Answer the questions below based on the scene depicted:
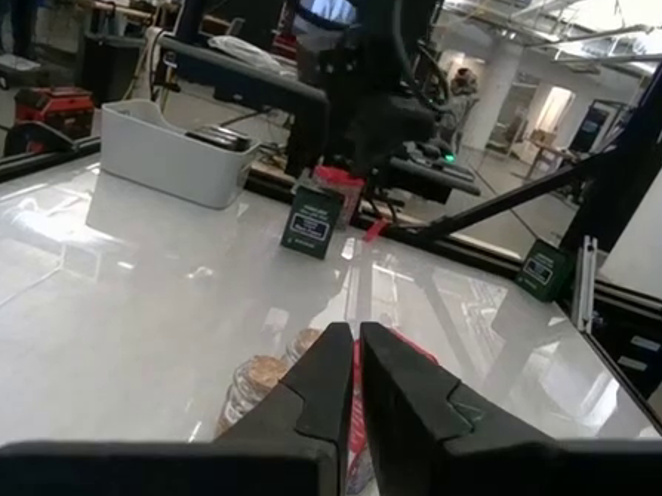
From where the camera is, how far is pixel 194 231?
0.53 metres

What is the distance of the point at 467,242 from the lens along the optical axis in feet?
2.61

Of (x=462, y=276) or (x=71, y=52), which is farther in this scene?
(x=71, y=52)

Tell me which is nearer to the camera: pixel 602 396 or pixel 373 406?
pixel 373 406

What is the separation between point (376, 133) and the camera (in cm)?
46.8

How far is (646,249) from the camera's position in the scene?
134.56 inches

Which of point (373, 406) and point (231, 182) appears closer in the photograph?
point (373, 406)

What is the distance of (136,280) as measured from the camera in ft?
1.32

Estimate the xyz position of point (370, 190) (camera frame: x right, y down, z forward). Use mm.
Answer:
(66, -97, 812)

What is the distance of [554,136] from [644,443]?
456.8cm

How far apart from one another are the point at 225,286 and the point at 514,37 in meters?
4.30

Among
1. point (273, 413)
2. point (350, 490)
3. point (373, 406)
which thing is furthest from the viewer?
point (350, 490)

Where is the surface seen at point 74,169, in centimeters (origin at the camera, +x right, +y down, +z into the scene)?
(-31.3, -9.6, 57.1)

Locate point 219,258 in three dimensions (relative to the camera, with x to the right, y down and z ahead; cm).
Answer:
(-11.6, 1.1, 49.5)

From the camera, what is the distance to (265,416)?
0.06 metres

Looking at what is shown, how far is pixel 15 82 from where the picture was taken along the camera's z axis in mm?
3397

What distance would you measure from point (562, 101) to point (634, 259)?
1.44 meters

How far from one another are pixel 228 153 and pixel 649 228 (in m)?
3.68

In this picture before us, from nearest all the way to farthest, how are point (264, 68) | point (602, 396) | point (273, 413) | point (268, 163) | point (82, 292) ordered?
point (273, 413), point (82, 292), point (602, 396), point (268, 163), point (264, 68)

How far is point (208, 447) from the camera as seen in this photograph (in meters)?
0.03

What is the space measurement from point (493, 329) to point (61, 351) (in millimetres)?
455

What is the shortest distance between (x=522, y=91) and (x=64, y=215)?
14.276ft

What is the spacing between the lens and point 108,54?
3.11m
